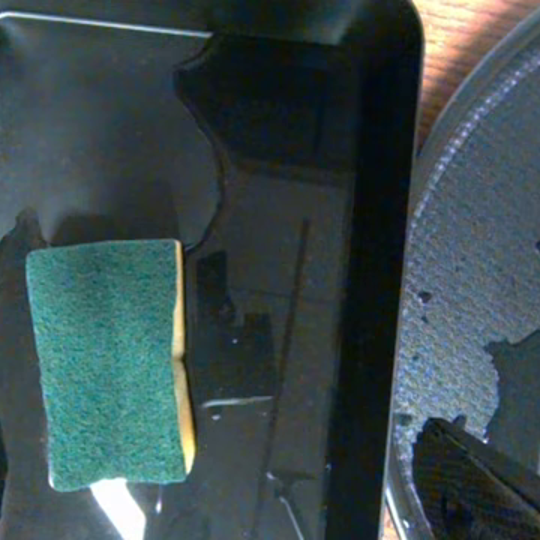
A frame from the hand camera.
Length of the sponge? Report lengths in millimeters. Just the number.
84
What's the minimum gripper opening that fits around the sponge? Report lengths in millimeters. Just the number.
51
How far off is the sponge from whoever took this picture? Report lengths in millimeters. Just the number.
176
